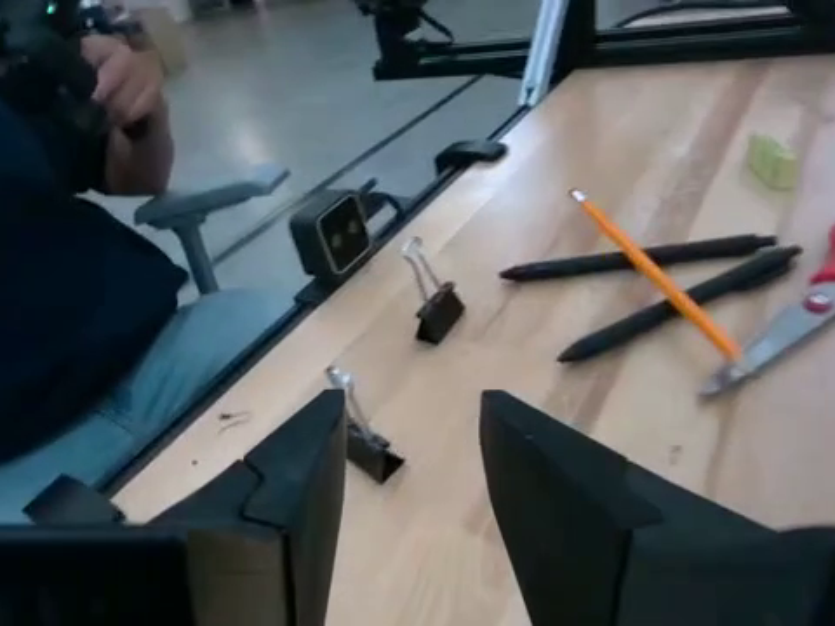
the orange pencil distance (gripper tips) ... 21 cm.
TCP correction for the small green scrap ... Right by 25 cm, up by 2 cm.
the black pen at (769, 263) left/right from fingers ... Right by 20 cm.
